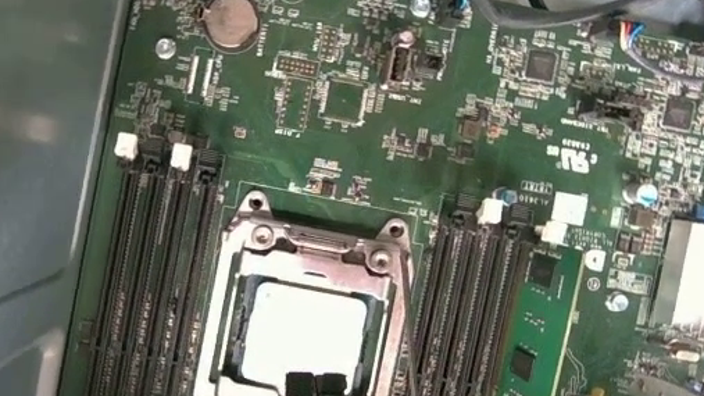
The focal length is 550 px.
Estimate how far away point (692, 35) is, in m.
0.228
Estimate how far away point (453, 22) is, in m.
0.215
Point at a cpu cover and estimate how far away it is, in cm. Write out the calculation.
Pixel: (310, 259)
Endpoints: (209, 309), (408, 345)
Apparent size = sqrt((408 - 209)**2 + (345 - 309)**2) = 202 px
Actual size ~ 8.0 cm
Distance from the camera = focal length * actual size / apparent size = 550 * 8.0 / 202 = 21.8 cm
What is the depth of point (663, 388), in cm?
18.4
